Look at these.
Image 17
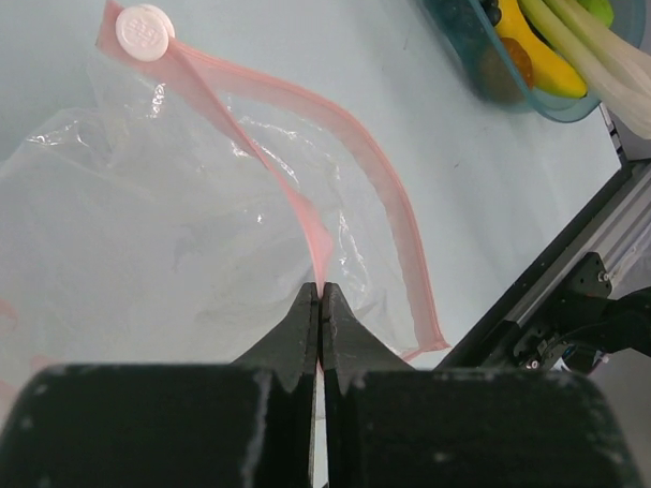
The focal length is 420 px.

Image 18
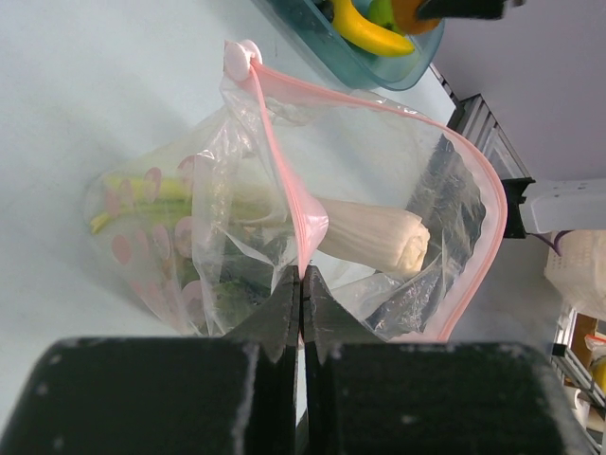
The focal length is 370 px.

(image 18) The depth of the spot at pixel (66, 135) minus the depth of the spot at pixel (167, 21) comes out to -6.4 cm.
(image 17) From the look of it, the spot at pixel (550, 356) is 52.3 cm from the camera.
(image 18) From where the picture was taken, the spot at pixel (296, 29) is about 49.2 cm away.
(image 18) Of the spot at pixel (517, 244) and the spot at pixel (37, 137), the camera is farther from the spot at pixel (517, 244).
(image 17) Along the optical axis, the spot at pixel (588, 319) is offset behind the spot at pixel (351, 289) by 8.5 cm.
